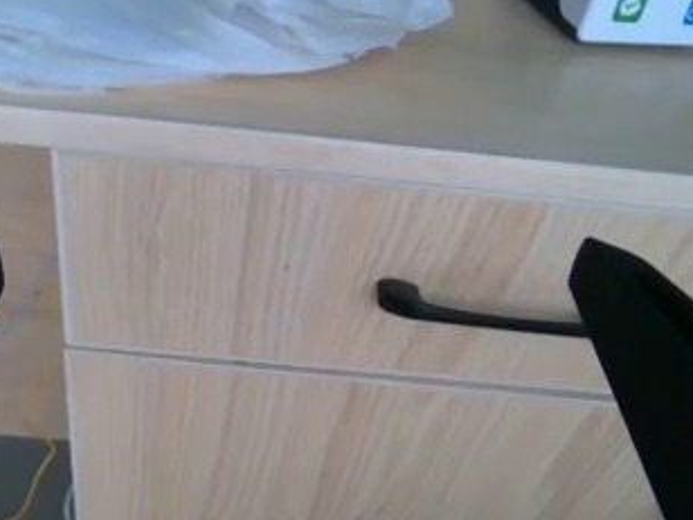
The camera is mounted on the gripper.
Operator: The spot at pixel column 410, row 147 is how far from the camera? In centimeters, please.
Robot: 31.5cm
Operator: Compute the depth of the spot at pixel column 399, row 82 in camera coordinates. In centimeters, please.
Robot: 36.4cm
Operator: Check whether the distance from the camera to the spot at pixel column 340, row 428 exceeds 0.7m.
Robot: Nope
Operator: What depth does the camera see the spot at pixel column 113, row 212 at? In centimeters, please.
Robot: 32.3cm
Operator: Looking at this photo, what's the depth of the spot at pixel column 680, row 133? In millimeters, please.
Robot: 371mm
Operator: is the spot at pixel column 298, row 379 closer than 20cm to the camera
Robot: Nope
